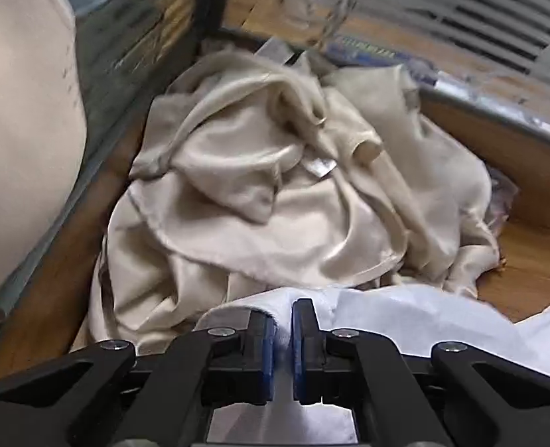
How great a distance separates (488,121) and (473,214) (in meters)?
0.136

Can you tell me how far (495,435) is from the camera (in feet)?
0.211

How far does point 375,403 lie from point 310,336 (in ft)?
0.131

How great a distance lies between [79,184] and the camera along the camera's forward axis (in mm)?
340

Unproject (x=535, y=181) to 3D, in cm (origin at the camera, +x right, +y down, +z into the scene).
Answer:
(38.8, -5.8, 66.3)

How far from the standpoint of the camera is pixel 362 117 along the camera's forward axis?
1.702 ft

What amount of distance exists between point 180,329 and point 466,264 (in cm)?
34.7

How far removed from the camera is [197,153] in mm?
406

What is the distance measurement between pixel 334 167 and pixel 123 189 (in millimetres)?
201

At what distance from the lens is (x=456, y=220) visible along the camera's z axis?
0.558 metres

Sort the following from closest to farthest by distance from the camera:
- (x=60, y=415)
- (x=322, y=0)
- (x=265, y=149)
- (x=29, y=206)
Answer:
1. (x=60, y=415)
2. (x=29, y=206)
3. (x=265, y=149)
4. (x=322, y=0)

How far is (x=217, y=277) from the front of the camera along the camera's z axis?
1.324 ft

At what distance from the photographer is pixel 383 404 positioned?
0.074 metres

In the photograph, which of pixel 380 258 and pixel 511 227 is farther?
pixel 511 227

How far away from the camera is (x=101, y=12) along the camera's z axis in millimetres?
291

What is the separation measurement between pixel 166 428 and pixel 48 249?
266 mm

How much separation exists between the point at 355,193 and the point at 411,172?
0.101 m

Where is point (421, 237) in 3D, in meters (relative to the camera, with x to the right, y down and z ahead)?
(0.154, 0.015, 0.506)

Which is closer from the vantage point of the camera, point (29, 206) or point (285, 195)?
point (29, 206)

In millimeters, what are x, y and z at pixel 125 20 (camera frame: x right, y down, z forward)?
(-114, -152, 339)

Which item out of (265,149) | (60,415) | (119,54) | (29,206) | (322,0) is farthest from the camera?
(322,0)

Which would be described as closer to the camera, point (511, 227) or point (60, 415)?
point (60, 415)

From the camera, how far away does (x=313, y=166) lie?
1.581 ft
